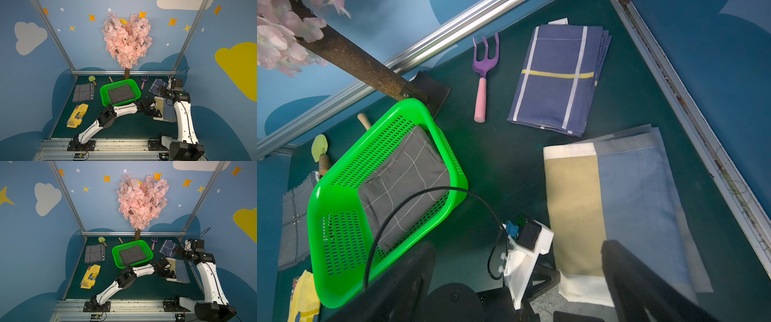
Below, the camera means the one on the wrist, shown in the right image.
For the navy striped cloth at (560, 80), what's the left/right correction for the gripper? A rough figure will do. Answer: Best guess: 97 millimetres right.
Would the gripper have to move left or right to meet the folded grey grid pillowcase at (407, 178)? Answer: Left, judging by the image.
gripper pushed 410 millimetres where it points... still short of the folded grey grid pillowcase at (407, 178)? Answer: No.
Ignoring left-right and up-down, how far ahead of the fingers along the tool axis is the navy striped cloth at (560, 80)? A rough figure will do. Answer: I'd say 344 millimetres.
